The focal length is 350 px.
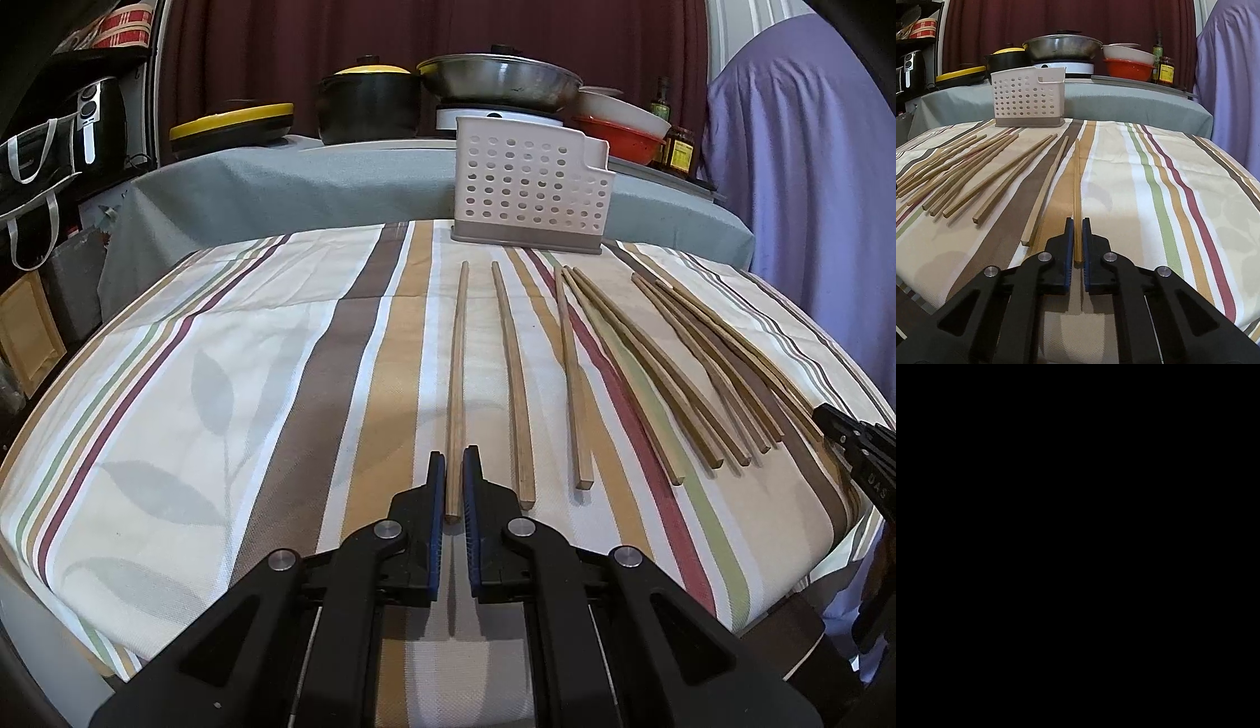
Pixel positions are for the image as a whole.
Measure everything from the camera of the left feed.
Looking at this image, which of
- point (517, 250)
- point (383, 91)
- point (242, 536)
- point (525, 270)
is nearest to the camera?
point (242, 536)

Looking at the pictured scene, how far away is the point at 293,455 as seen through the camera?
0.133m

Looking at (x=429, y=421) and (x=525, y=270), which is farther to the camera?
(x=525, y=270)

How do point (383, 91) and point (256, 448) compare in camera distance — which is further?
point (383, 91)

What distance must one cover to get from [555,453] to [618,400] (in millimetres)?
55

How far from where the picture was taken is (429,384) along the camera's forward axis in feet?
0.566

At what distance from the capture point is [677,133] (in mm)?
496

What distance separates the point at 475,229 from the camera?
361mm

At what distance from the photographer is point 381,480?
0.419 ft

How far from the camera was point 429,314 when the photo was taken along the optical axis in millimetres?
228

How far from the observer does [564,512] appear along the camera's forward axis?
0.388 feet

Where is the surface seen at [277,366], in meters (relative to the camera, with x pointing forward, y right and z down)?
(0.177, -0.099, -0.006)

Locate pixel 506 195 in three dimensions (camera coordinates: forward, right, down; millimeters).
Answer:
(334, 58, -197)

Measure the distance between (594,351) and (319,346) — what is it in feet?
0.555

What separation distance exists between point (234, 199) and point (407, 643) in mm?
644

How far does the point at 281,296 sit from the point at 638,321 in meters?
0.289

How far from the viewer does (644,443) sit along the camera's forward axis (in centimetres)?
14.4
